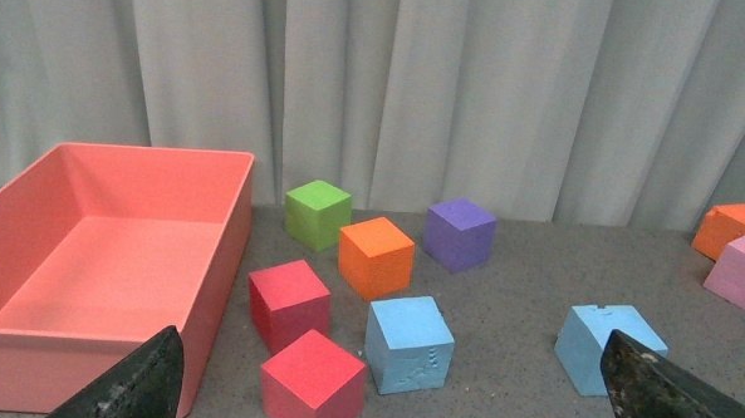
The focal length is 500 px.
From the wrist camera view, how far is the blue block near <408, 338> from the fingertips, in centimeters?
The gap is 32.7 cm.
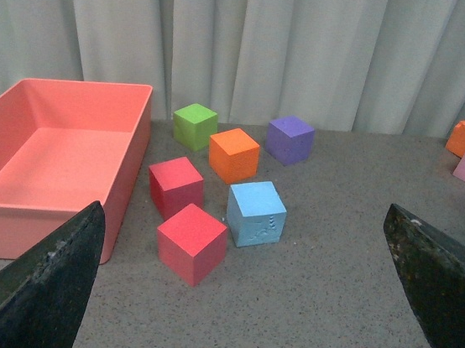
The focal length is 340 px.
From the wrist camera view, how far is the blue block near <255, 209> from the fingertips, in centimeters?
The gap is 32.6 cm.
